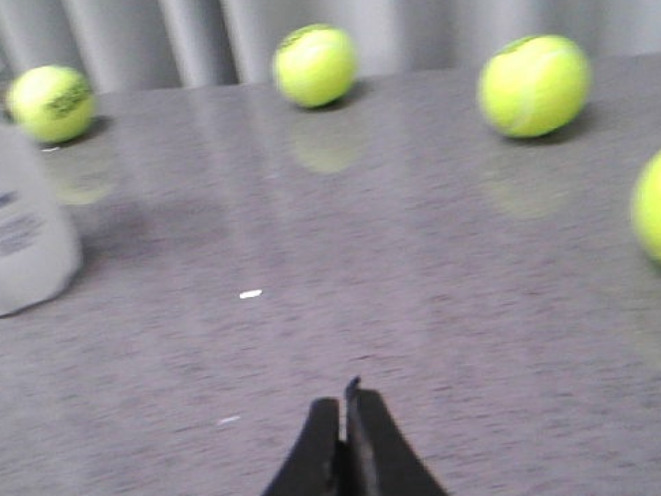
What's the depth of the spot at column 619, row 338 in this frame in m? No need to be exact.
0.30

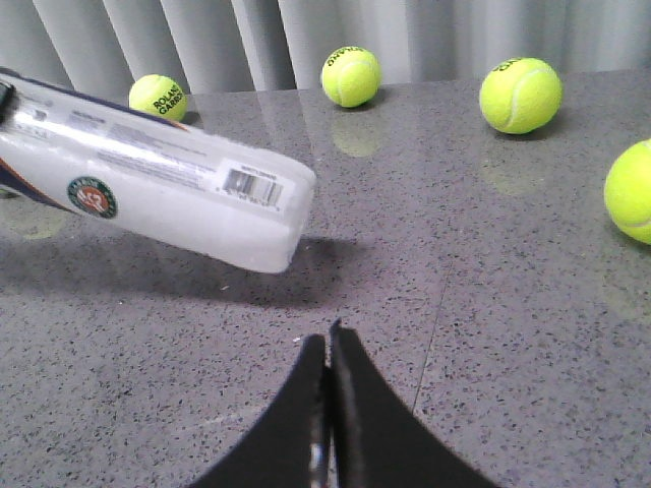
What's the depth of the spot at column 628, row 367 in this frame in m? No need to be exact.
0.25

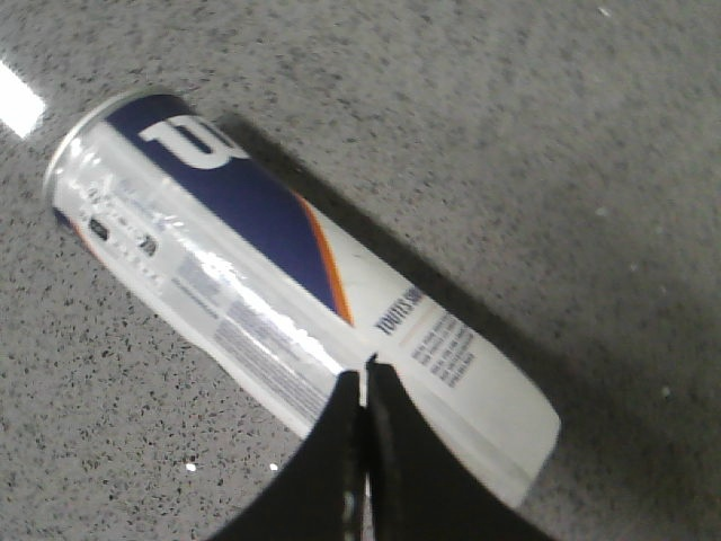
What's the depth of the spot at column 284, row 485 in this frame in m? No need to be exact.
0.07

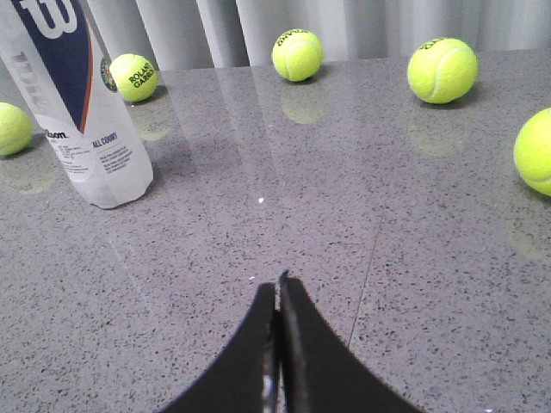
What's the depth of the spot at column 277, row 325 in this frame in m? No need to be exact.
0.09

